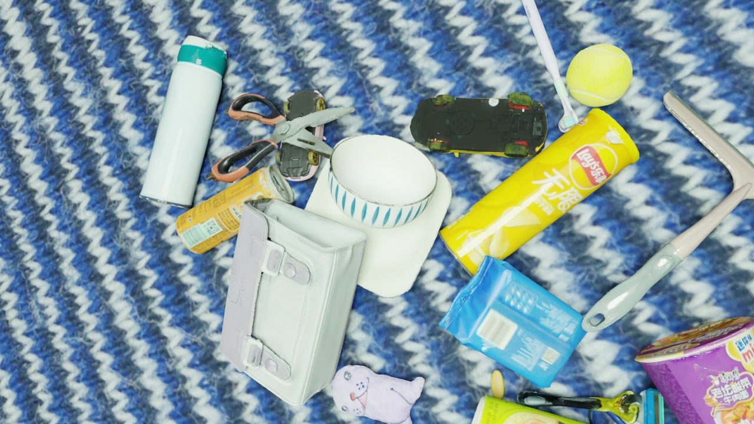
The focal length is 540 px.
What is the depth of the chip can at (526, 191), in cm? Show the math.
Edge pixels: (458, 259), (623, 128)
Physical size across the line of sight ≈ 22.9 cm
Apparent size = √((623 - 458)² + (259 - 128)²) = 211 px
Depth = focal length · physical size / apparent size = 540 · 22.9 / 211 = 58.6 cm
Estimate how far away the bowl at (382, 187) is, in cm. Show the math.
Edge pixels: (328, 181), (436, 181)
Physical size across the line of sight ≈ 11.8 cm
Apparent size = 436 - 328 = 108 px
Depth = focal length · physical size / apparent size = 540 · 11.8 / 108 = 59.0 cm
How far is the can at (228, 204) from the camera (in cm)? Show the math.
Edge pixels: (180, 240), (285, 179)
Physical size across the line of sight ≈ 15.5 cm
Apparent size = √((285 - 180)² + (240 - 179)²) = 121 px
Depth = focal length · physical size / apparent size = 540 · 15.5 / 121 = 69.2 cm
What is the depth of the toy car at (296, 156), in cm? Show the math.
Edge pixels: (309, 89), (295, 181)
Physical size across the line of sight ≈ 11.8 cm
Apparent size = √((309 - 295)² + (181 - 89)²) = 93 px
Depth = focal length · physical size / apparent size = 540 · 11.8 / 93 = 68.5 cm
